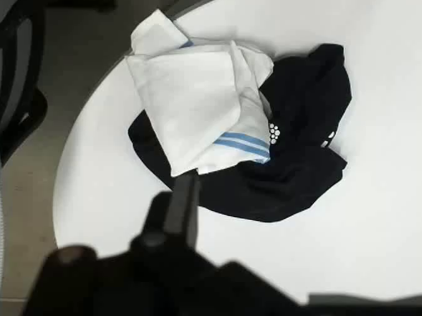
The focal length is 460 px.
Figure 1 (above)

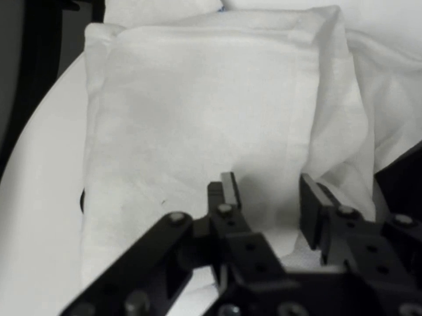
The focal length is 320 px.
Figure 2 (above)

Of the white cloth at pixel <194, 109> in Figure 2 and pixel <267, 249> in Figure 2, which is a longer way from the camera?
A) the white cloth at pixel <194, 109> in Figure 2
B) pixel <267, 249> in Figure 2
A
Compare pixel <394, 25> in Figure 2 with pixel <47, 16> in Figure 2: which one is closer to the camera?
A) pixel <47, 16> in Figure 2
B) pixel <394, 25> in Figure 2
B
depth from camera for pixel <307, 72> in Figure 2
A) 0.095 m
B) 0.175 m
B
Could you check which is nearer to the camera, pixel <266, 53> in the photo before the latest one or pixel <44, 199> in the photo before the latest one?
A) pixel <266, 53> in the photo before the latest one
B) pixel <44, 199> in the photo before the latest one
A
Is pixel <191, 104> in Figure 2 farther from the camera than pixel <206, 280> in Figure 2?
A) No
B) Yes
B
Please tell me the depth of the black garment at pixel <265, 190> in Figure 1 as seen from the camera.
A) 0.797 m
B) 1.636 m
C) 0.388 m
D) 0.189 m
A
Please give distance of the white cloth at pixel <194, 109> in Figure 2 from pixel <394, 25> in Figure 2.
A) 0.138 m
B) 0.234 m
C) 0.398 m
A
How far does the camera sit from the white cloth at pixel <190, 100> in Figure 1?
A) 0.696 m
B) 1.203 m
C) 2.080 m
A
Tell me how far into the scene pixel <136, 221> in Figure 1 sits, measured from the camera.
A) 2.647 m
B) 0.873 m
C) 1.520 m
B
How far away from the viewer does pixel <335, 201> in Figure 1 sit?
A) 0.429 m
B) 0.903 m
B
